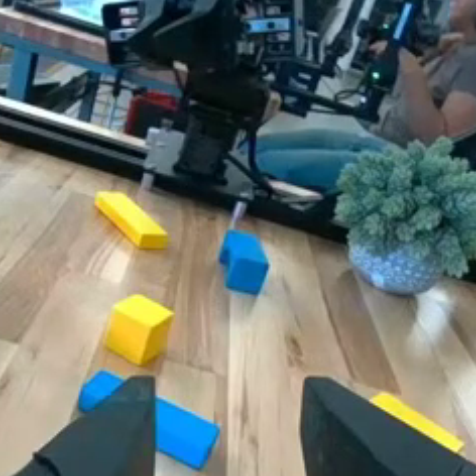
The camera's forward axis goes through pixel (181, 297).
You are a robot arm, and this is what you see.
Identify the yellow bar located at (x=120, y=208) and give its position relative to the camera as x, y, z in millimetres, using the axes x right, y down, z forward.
(-55, -81, 601)

